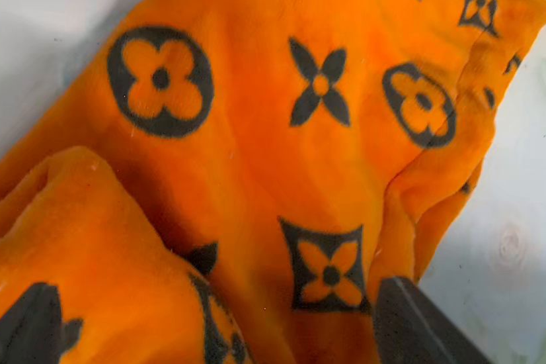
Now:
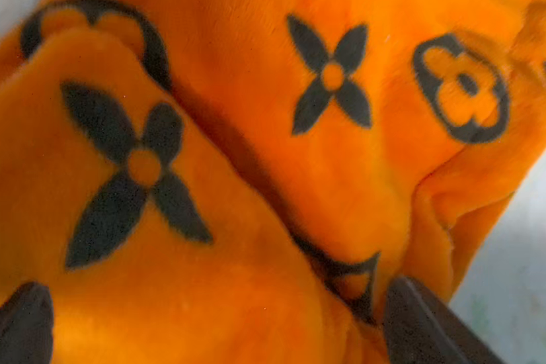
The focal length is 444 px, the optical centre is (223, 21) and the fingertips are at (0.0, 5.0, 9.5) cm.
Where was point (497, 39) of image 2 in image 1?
[447, 69]
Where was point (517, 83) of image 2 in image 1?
[462, 103]
